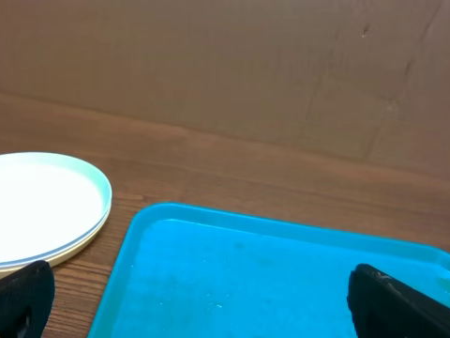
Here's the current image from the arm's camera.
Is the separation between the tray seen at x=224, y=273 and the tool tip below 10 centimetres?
no
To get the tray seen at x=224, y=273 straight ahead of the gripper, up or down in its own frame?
down
